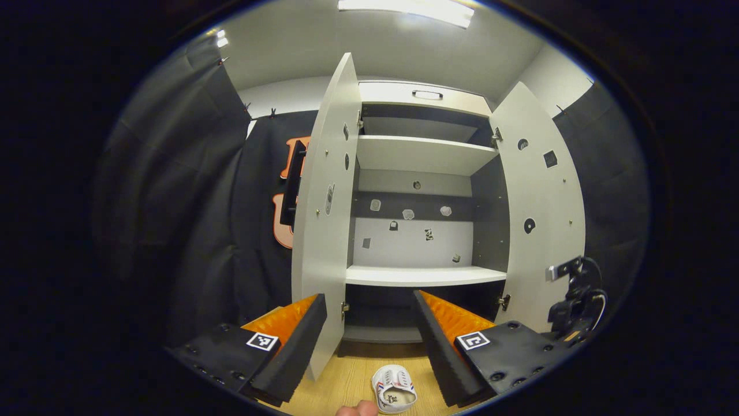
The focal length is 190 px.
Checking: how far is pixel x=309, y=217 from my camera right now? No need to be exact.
~8 in
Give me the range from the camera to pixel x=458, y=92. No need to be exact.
~21 in
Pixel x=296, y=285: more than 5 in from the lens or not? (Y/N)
Y
